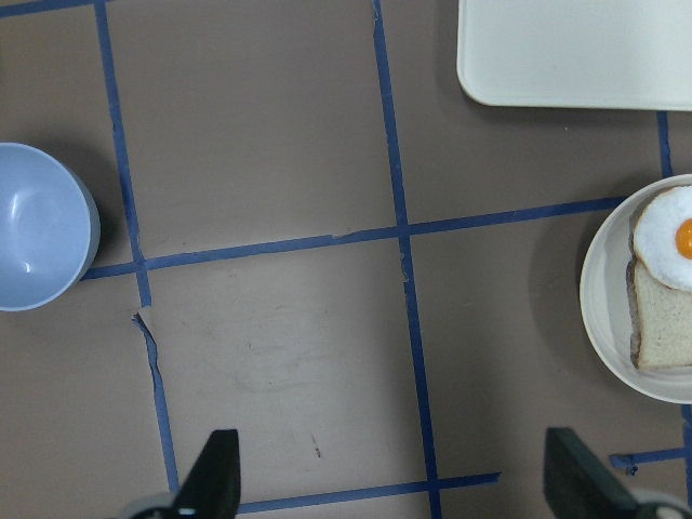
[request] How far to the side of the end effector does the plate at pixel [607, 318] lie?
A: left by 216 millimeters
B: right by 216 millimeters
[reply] B
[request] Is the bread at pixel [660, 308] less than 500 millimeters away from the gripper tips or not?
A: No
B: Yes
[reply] B
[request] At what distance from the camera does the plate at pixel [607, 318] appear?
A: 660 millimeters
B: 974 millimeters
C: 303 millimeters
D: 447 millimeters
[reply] D
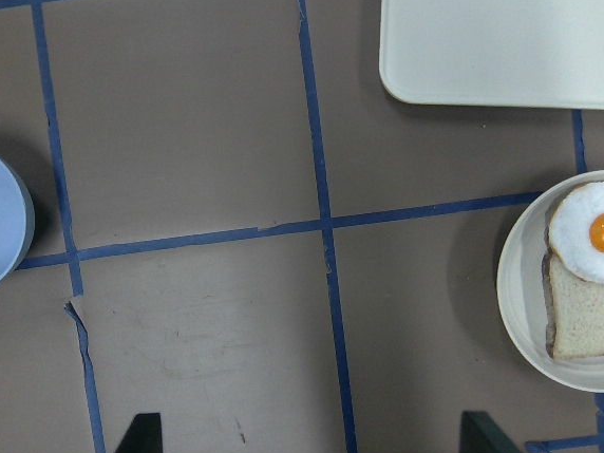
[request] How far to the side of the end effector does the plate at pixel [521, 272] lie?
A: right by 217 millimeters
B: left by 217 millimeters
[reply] A
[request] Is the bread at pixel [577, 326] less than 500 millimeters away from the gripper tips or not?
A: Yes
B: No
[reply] A
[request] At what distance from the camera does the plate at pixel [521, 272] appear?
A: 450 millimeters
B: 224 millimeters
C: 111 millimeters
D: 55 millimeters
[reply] A
